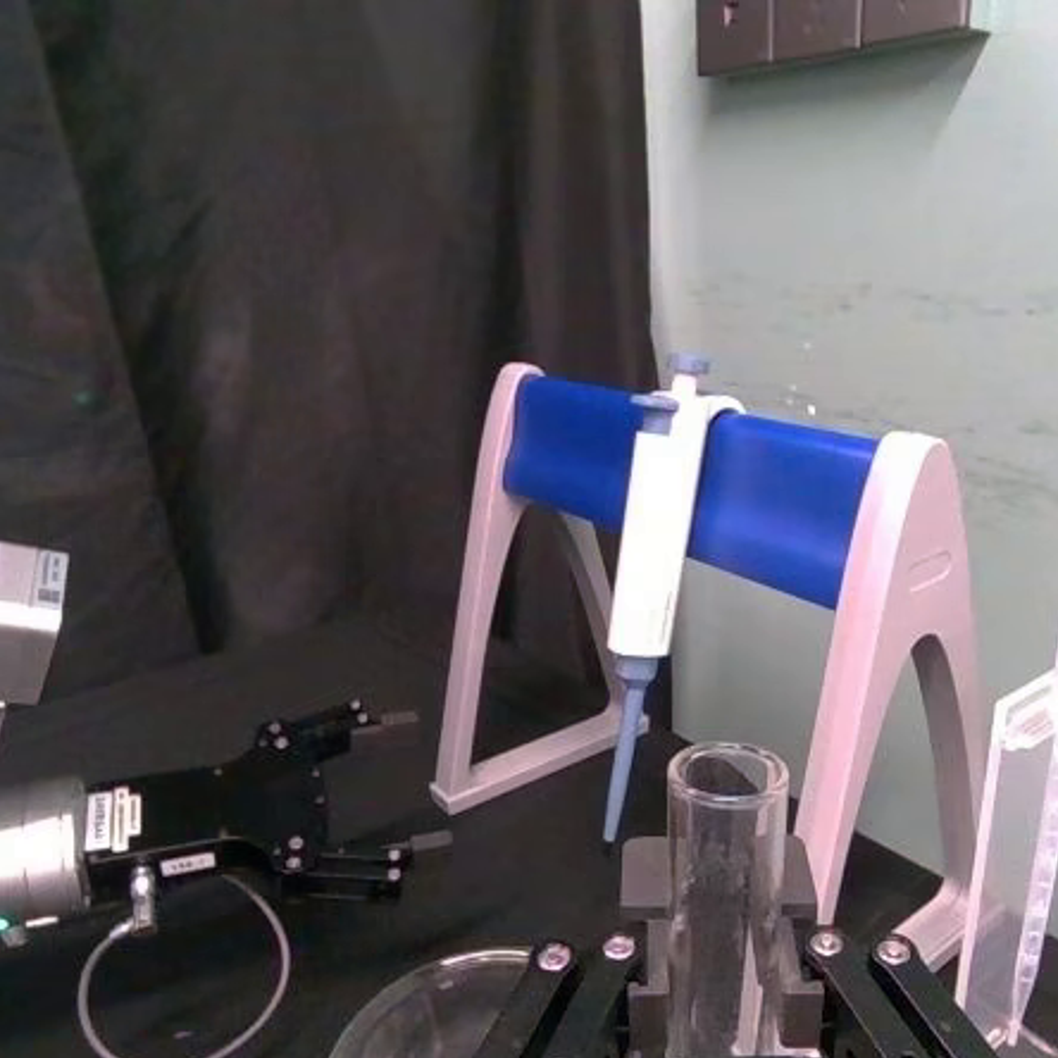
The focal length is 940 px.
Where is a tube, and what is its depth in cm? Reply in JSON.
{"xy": [720, 1013], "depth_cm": 14.0}
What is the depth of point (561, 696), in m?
0.75
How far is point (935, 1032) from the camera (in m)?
0.12
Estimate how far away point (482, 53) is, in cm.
80.5
